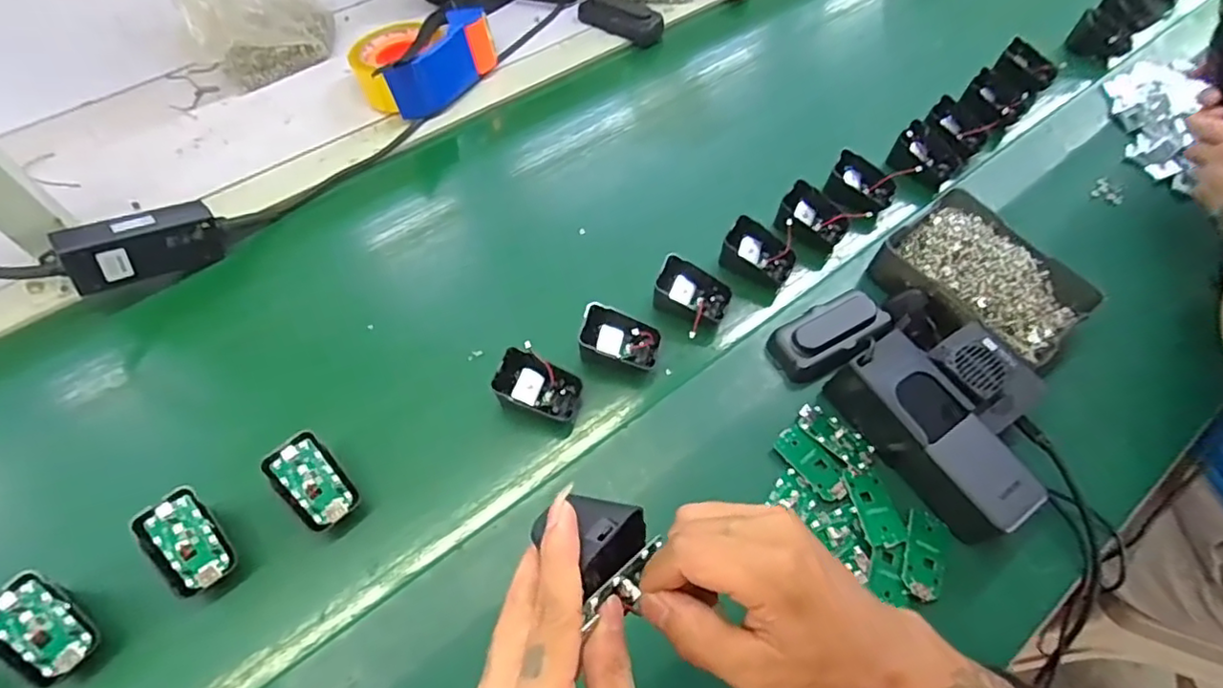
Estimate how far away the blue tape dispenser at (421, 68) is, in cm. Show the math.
Edges: (360, 87), (495, 45)
Physical span ≈ 16.2 cm
Span in the image = sqrt((495 - 360)^2 + (87 - 45)^2) = 141 px
Focal length ≈ 600 px
Depth = focal length * physical span / span in the image = 600 * 16.2 / 141 = 68.9 cm
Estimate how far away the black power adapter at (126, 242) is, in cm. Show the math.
Edges: (61, 266), (220, 229)
Physical span ≈ 14.5 cm
Span in the image = sqrt((220 - 61)^2 + (266 - 229)^2) = 163 px
Depth = focal length * physical span / span in the image = 600 * 14.5 / 163 = 53.4 cm
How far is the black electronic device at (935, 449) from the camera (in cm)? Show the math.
Edges: (859, 356), (1015, 530)
Physical span ≈ 17.8 cm
Span in the image = sqrt((1015 - 859)^2 + (530 - 356)^2) = 234 px
Depth = focal length * physical span / span in the image = 600 * 17.8 / 234 = 45.6 cm
